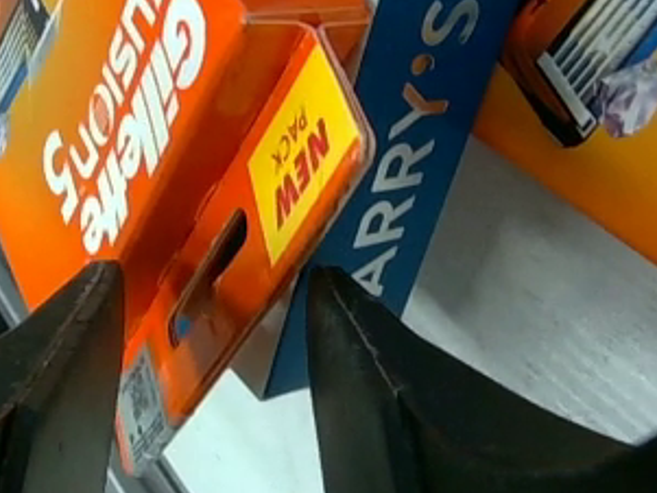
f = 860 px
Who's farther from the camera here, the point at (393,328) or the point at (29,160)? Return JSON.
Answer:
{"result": "point at (29,160)"}
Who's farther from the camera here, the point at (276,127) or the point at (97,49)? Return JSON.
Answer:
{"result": "point at (97,49)"}
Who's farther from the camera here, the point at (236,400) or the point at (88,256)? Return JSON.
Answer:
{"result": "point at (236,400)"}
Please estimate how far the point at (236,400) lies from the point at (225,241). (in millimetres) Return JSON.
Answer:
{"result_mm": 145}
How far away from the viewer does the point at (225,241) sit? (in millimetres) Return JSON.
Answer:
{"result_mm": 138}
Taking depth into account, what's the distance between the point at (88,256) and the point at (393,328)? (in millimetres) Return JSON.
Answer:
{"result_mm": 72}
